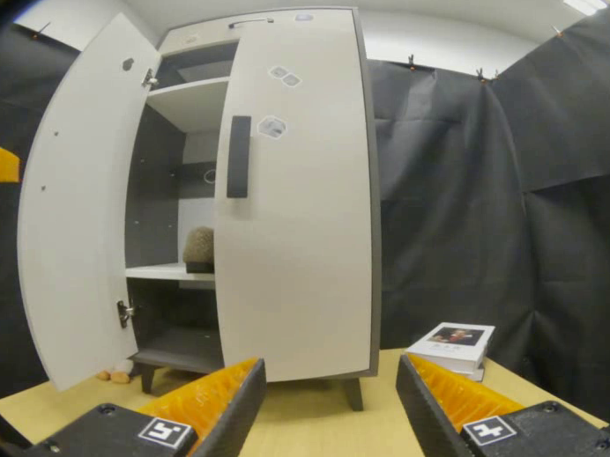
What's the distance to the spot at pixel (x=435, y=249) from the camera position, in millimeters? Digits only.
999
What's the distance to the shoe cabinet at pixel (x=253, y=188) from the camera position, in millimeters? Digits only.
427
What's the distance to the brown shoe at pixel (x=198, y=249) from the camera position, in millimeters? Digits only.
434
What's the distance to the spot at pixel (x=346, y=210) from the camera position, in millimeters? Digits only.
447
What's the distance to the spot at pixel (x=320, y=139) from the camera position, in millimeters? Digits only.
451
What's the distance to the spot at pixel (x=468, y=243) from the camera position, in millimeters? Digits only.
981
